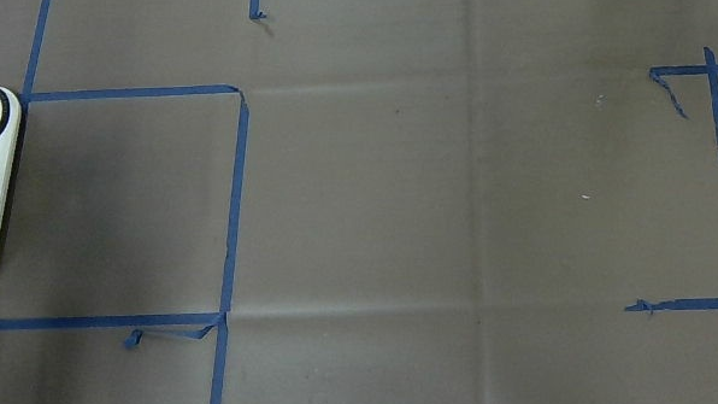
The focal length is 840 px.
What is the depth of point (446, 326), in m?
0.780
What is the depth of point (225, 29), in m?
0.930
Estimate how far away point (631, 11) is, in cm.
90.8
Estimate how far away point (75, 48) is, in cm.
93.0
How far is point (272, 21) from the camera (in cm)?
93.2
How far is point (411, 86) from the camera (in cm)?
88.7
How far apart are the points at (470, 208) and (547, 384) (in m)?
0.179
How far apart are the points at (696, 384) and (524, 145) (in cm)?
27.3
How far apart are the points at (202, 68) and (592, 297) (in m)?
0.472
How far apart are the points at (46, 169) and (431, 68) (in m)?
0.412
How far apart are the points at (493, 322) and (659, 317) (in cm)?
15.3
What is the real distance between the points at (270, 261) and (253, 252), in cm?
1.9
